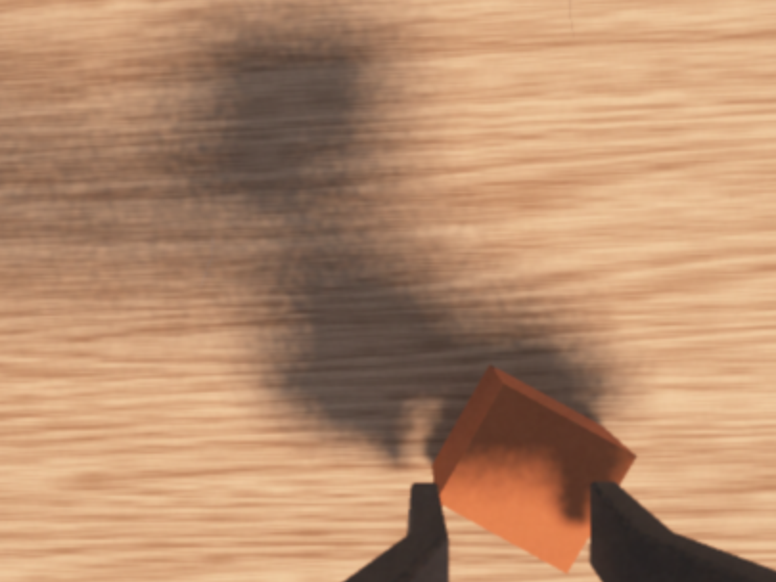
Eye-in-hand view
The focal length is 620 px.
Please identify which of the point at <675, 194> and the block is closest to the gripper fingertips.
the block
Looking at the image, how far left or right of the fingertips is the point at <456, 305>?
left by 0.9 cm
Would a 3 cm advance of the TCP along its approach vector fall short of the point at <52, 142>? Reply YES or NO.
YES
To line the hand up with the point at <52, 142>, how far left or right, and how far up or down?
left by 13.9 cm; up by 10.3 cm
how far away is the point at <456, 305> from the camera in this shot
19.7 cm
Where is the point at <456, 305> vertically relative to where my hand is pointing, in the wrist camera image?
up by 5.1 cm
